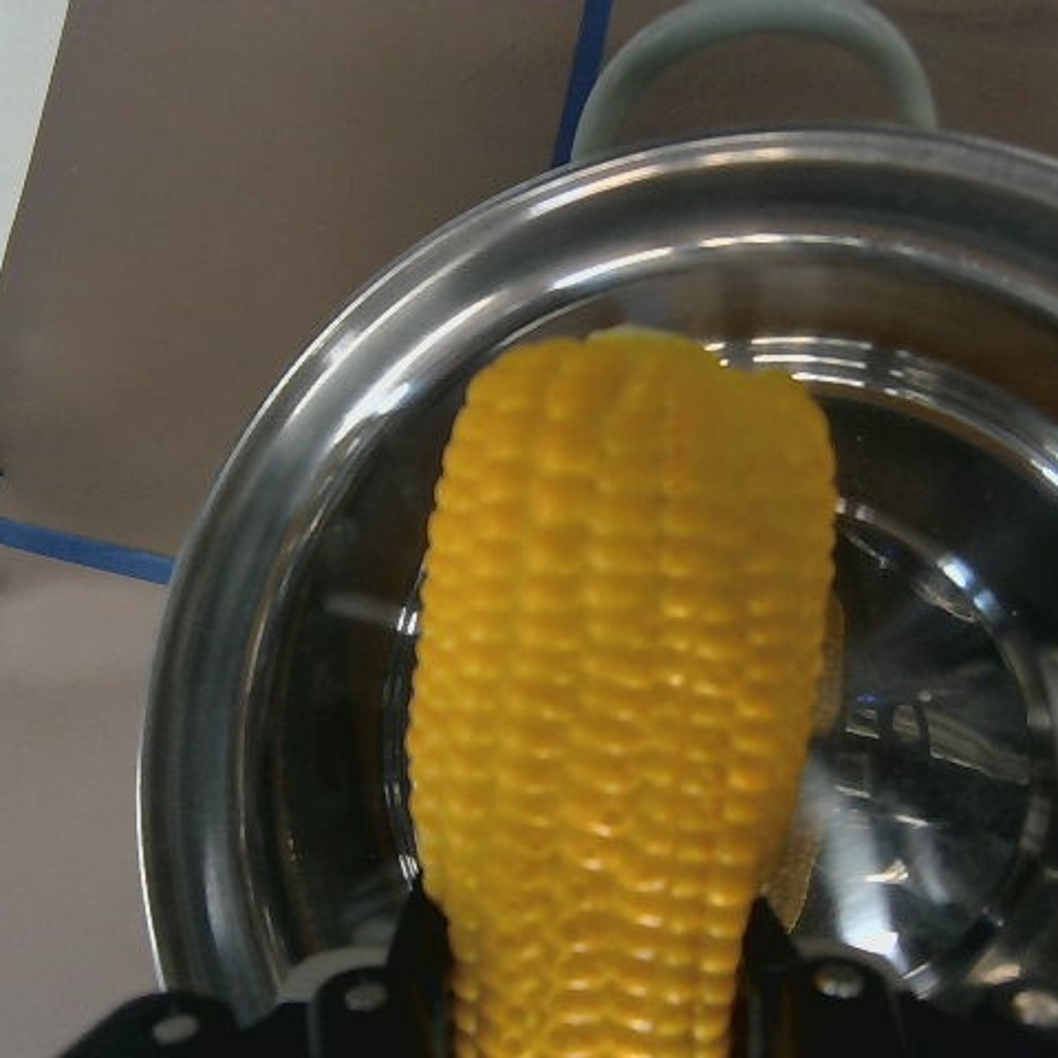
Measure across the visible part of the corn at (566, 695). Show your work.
True size: about 5.0 cm
Endpoints: (416, 680), (810, 721)
Size in pixels = sqrt((810 - 416)^2 + (721 - 680)^2) = 396 px
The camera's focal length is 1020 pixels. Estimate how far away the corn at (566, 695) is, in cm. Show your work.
Distance from the camera = focal length * true size / size in pixels = 1020 * 5.0 / 396 = 12.9 cm
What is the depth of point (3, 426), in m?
0.413
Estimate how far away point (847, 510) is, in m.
0.259
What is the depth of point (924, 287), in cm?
20.0
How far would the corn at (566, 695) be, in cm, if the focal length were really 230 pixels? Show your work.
Distance from the camera = focal length * true size / size in pixels = 230 * 5.0 / 396 = 2.9 cm
